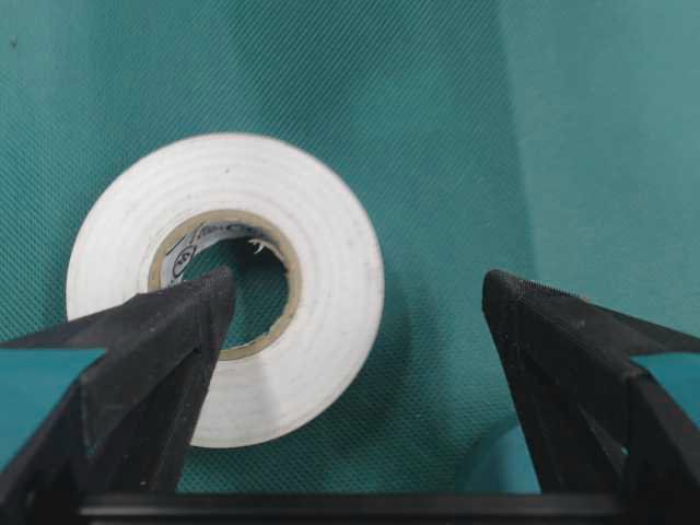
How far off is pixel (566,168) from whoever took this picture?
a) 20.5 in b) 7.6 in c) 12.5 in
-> b
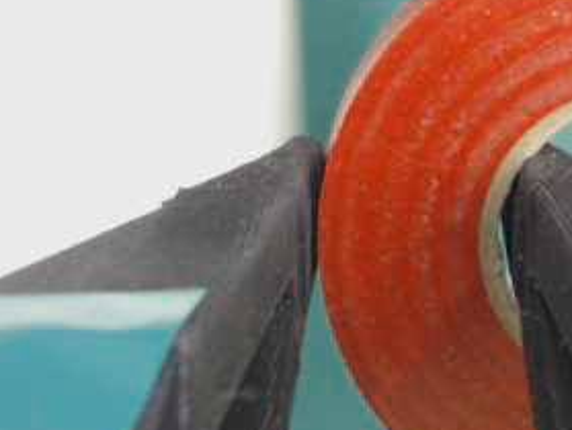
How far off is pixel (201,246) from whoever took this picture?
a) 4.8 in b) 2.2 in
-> a
